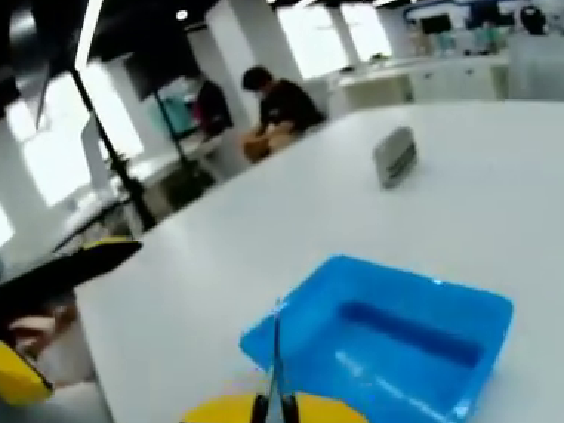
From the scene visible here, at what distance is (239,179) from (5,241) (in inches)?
164.27

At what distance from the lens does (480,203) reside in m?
0.363

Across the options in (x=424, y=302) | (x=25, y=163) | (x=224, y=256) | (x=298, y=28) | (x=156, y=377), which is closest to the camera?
(x=424, y=302)

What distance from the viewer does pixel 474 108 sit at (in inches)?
30.61

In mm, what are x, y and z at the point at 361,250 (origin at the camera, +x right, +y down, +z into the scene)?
(97, 47, 372)

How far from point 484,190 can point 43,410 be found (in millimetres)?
593

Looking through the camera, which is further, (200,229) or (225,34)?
(225,34)

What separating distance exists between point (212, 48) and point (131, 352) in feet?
15.293

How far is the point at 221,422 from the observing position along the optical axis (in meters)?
0.071

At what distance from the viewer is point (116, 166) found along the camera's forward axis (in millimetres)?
913

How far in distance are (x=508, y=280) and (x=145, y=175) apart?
227.8 cm

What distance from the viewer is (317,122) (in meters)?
2.139

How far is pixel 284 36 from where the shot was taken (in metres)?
3.726

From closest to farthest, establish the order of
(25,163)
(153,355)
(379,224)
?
(153,355) → (379,224) → (25,163)

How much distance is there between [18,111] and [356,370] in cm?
464.2

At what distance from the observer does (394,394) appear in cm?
18.9

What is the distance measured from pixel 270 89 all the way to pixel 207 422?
2216mm

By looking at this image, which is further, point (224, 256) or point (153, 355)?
point (224, 256)

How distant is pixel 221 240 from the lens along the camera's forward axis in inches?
21.53

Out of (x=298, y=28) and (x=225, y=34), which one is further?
(x=298, y=28)

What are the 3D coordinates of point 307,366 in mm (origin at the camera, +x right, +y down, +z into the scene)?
(22, 129, 241)

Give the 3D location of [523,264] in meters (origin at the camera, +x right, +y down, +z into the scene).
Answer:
(0.242, 0.046, 0.244)

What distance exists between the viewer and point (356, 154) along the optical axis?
0.721m
